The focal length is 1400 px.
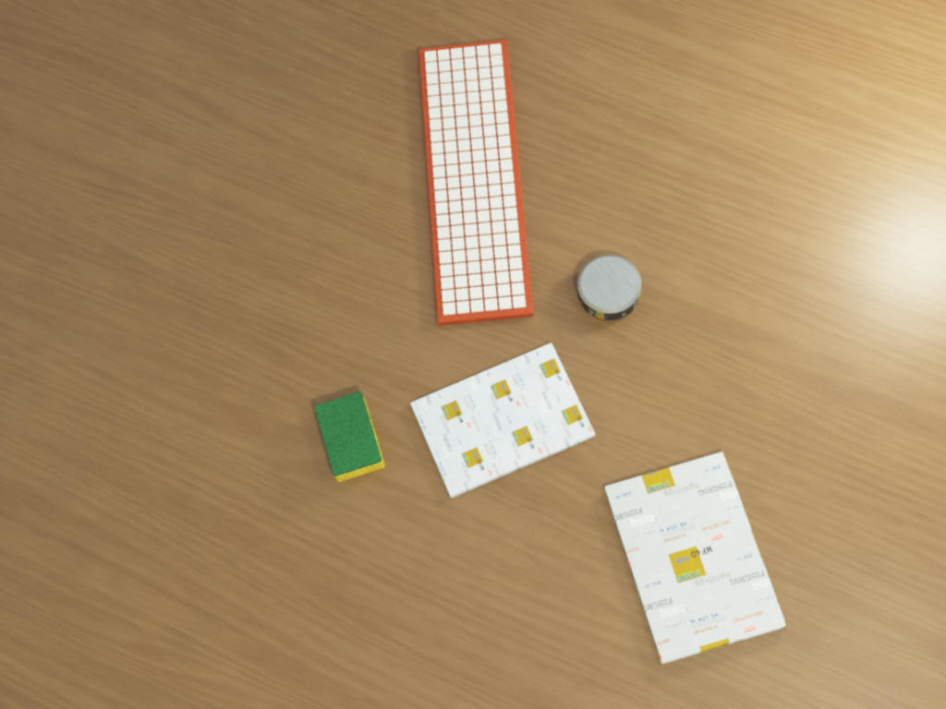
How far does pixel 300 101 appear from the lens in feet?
6.695

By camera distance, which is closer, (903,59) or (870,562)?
(870,562)

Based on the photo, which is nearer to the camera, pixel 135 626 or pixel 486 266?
pixel 135 626

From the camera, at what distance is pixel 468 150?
1.973m

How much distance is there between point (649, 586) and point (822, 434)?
0.998 ft

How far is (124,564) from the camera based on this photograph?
1817 mm

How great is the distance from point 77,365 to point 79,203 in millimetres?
249

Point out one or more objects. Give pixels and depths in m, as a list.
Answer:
- book [502,420]: 1.836 m
- can [609,287]: 1.862 m

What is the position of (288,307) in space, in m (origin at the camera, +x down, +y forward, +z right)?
(-0.064, 1.926, -0.254)

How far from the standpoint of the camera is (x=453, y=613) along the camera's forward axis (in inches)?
69.34

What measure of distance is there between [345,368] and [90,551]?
0.411 meters

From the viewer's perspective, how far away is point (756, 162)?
1948mm

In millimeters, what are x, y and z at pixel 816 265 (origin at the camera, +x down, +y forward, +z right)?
(-121, 1888, 464)

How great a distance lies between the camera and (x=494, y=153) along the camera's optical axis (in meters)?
1.966

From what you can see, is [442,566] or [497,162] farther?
[497,162]

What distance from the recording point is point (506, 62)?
202.0 cm

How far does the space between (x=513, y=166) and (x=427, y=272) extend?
7.68 inches

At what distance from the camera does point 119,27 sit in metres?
2.110
